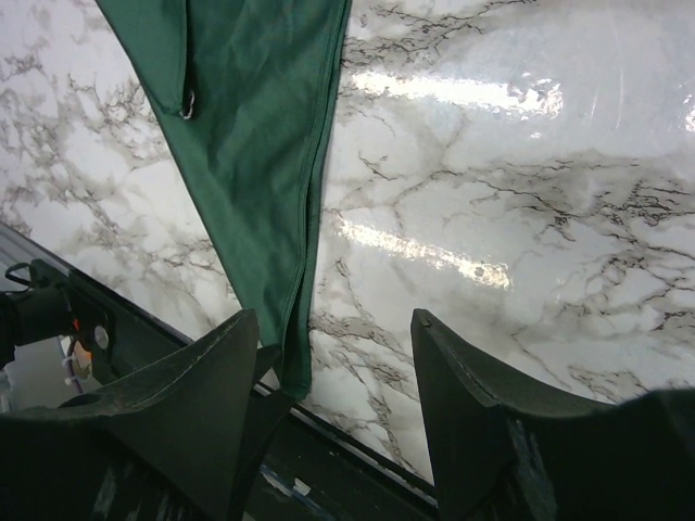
Q: The spot at (x=143, y=249) closer than 20 cm to the lens?
[1] No [2] Yes
A: [1] No
Q: From the camera, how far is the spot at (x=12, y=380)?
[1] 195.3 cm [2] 73.0 cm [3] 119.4 cm
A: [2] 73.0 cm
Q: So how far away from us is the spot at (x=481, y=113) in this picture?
[1] 21.9 cm [2] 12.1 cm [3] 6.7 cm
A: [1] 21.9 cm
Q: Please report the distance between the lens and the spot at (x=553, y=182).
[1] 20.6 cm [2] 14.3 cm
A: [1] 20.6 cm
Q: Tell me the distance from the camera to the spot at (x=100, y=159).
[1] 20.1 cm [2] 43.9 cm [3] 13.6 cm [4] 29.8 cm
A: [2] 43.9 cm
Q: In this picture, how far from the camera is the spot at (x=241, y=297)?
[1] 8.5 cm [2] 70.5 cm [3] 34.8 cm [4] 17.2 cm
A: [3] 34.8 cm
Q: distance from camera to the spot at (x=382, y=216)?
[1] 52.4 cm [2] 26.4 cm
A: [2] 26.4 cm
